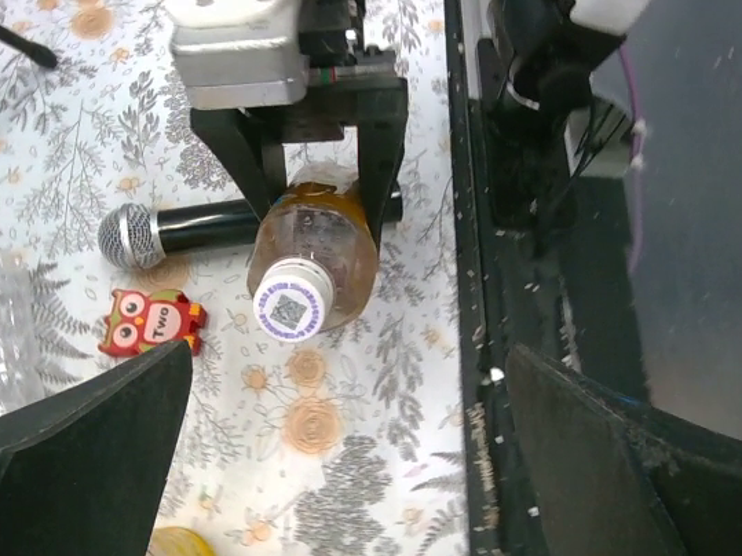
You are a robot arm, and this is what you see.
distance from the microphone at (x=136, y=237) to the owl block at (x=142, y=321)?
[A] 4.3 centimetres
[B] 6.1 centimetres
B
Depth of the owl block at (x=142, y=321) from the viewer?
[A] 39.4 centimetres
[B] 69.4 centimetres
A
I need the width of the cap at (x=292, y=303).
[A] 4.9 centimetres
[B] 8.3 centimetres
[C] 2.9 centimetres
C
Is the bottle at (x=314, y=259)'s width under 2.3 centimetres?
[A] Yes
[B] No
B
Distance of the cap at (x=292, y=303) relative to the bottle at (x=314, y=259)?
[A] 1.6 centimetres
[B] 3.0 centimetres
B
Between the microphone at (x=136, y=237) and the bottle at (x=314, y=259), which is further from where the shot was taken?
[A] the bottle
[B] the microphone
B
